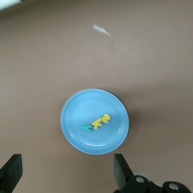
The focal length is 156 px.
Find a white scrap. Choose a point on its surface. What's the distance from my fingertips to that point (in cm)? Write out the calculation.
Where the fingertips would meet: pixel (68, 157), depth ≈ 16.4 cm
White scrap: pixel (101, 29), depth ≈ 42.8 cm
Ahead = object depth − fingertip depth = 42.8 − 16.4 = 26.4 cm
Right of the fingertips ≈ 7.4 cm
Down from the fingertips ≈ -25.2 cm
Straight-line distance = √(ahead² + right² + down²) = √(26.4² + 7.4² + (-25.2)²) = 37.2 cm
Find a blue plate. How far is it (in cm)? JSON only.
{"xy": [81, 104], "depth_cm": 46.7}
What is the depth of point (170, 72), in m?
0.409
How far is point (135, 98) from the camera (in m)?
0.438
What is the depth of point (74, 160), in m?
0.510
